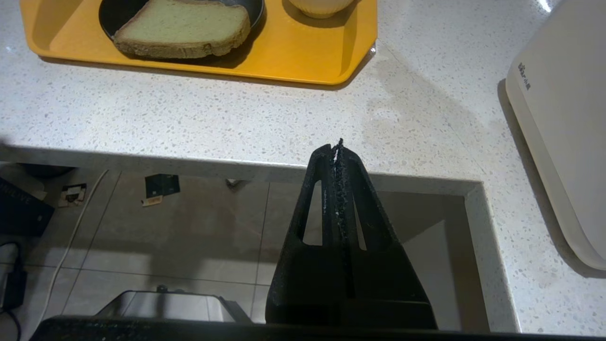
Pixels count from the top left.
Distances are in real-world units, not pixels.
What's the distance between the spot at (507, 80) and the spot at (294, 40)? 24.9 centimetres
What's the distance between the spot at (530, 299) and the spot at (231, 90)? 34.6 centimetres
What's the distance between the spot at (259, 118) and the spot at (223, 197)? 94.2 centimetres
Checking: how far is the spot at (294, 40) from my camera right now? 37.8 centimetres
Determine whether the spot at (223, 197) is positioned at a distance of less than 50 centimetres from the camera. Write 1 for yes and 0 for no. 0
